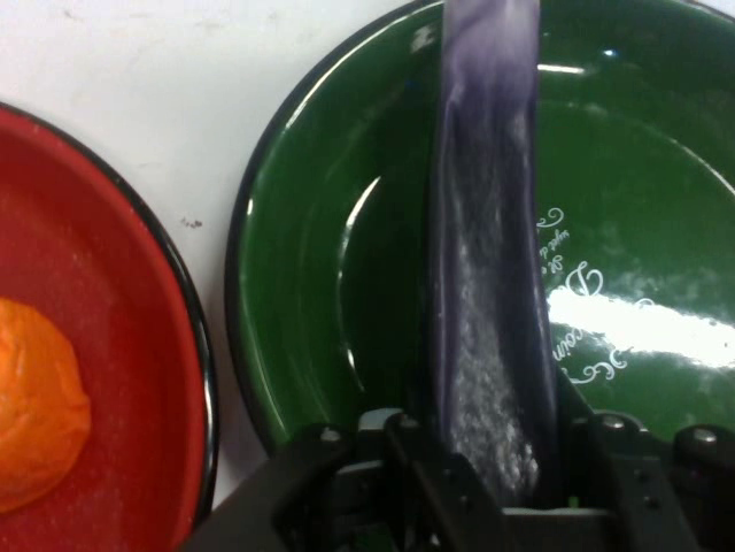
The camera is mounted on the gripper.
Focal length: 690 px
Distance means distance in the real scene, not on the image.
What's the distance between pixel (113, 45) and pixel (35, 140)? Tell me briefly.
Answer: The 3D distance between pixel (113, 45) and pixel (35, 140) comes to 67 mm.
whats closer to the camera pixel (190, 306) or pixel (643, 121)
Answer in a sentence.
Answer: The nearer to the camera, of pixel (190, 306) and pixel (643, 121), is pixel (190, 306).
What is the depth value of pixel (517, 464)? Tell me briefly.
Answer: Pixel (517, 464) sits 154 mm from the camera.
between pixel (113, 45) and pixel (291, 282) which is further from camera
Answer in a sentence.
Answer: Between pixel (113, 45) and pixel (291, 282), the object deeper in the scene is pixel (113, 45).
How much distance separates the camera from pixel (35, 140)? Tell me briefly.
Answer: Along the camera's viewing axis, pixel (35, 140) is 227 mm out.
In this picture, how far from the camera is pixel (647, 214)? Answer in a sentence.
Answer: From where the picture was taken, pixel (647, 214) is about 252 mm away.
Distance, pixel (647, 214) to pixel (190, 306)? Tell me briefly.
Answer: The distance from pixel (647, 214) to pixel (190, 306) is 163 mm.
Tell me the distance between pixel (643, 121) and pixel (291, 282). Tell me briefly.
Answer: The distance of pixel (643, 121) from pixel (291, 282) is about 147 mm.
